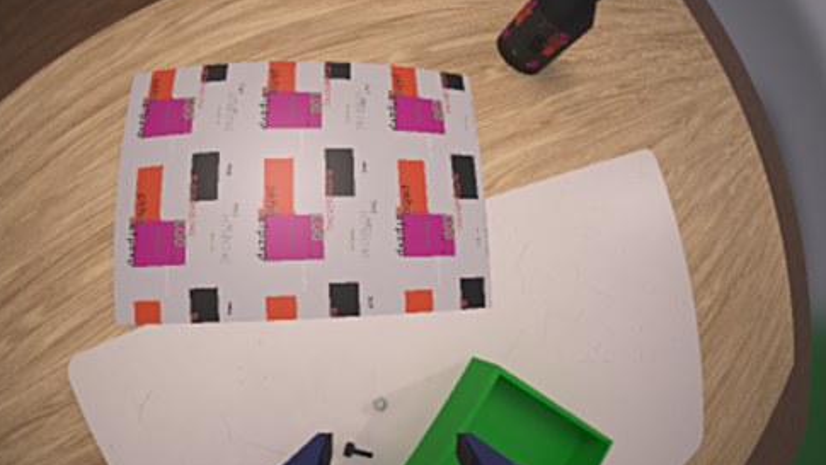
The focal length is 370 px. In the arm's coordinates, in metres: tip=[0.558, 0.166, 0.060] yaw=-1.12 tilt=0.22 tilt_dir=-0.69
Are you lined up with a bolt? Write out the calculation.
Bolt: pixel (351, 448)
Going straight down, the gripper lands at: (355, 385)
Gap right in the image ≈ -0.005 m
Gap up in the image ≈ -0.047 m
Image right, in the arm's axes = (cos(yaw), sin(yaw)) = (cos(-1.12), sin(-1.12)) = (0.436, -0.900)
Image up, in the arm's axes = (-sin(yaw), cos(yaw)) = (0.900, 0.436)
Move = gap right × image right + gap up × image up = -0.005 × (0.436, -0.900) + (-0.047) × (0.900, 0.436) = (-0.044, -0.016) m
Target = tip + move = (0.558, 0.166) + (-0.044, -0.016) = (0.514, 0.150) m
Distance to move = √((-0.044)² + (-0.016)²) = 0.047 m
Lined up (within 0.02 m)? 0.047 ≥ 0.02, so no
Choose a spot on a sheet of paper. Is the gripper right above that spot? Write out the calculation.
Sheet of paper: pixel (298, 195)
Going straight down, the gripper lands at: (355, 385)
Gap right in the image ≈ -0.045 m
Gap up in the image ≈ 0.139 m
Image right, in the arm's axes = (cos(yaw), sin(yaw)) = (cos(-1.12), sin(-1.12)) = (0.436, -0.900)
Image up, in the arm's axes = (-sin(yaw), cos(yaw)) = (0.900, 0.436)
Move = gap right × image right + gap up × image up = -0.045 × (0.436, -0.900) + 0.139 × (0.900, 0.436) = (0.105, 0.101) m
Target = tip + move = (0.558, 0.166) + (0.105, 0.101) = (0.663, 0.267) m
Distance to move = √(0.105² + 0.101²) = 0.146 m
Lined up (within 0.02 m)? 0.146 ≥ 0.02, so no
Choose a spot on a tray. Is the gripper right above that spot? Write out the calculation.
Tray: pixel (501, 430)
Going straight down, the gripper lands at: (355, 385)
Gap right in the image ≈ 0.126 m
Gap up in the image ≈ -0.048 m
Image right, in the arm's axes = (cos(yaw), sin(yaw)) = (cos(-1.12), sin(-1.12)) = (0.436, -0.900)
Image up, in the arm's axes = (-sin(yaw), cos(yaw)) = (0.900, 0.436)
Move = gap right × image right + gap up × image up = 0.126 × (0.436, -0.900) + (-0.048) × (0.900, 0.436) = (0.012, -0.134) m
Target = tip + move = (0.558, 0.166) + (0.012, -0.134) = (0.570, 0.032) m
Distance to move = √(0.012² + (-0.134)²) = 0.135 m
Lined up (within 0.02 m)? 0.135 ≥ 0.02, so no
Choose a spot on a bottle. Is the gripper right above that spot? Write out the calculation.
Bottle: pixel (552, 21)
Going straight down, the gripper lands at: (355, 385)
Gap right in the image ≈ 0.148 m
Gap up in the image ≈ 0.296 m
Image right, in the arm's axes = (cos(yaw), sin(yaw)) = (cos(-1.12), sin(-1.12)) = (0.436, -0.900)
Image up, in the arm's axes = (-sin(yaw), cos(yaw)) = (0.900, 0.436)
Move = gap right × image right + gap up × image up = 0.148 × (0.436, -0.900) + 0.296 × (0.900, 0.436) = (0.331, -0.004) m
Target = tip + move = (0.558, 0.166) + (0.331, -0.004) = (0.889, 0.162) m
Distance to move = √(0.331² + (-0.004)²) = 0.331 m
Lined up (within 0.02 m)? 0.331 ≥ 0.02, so no
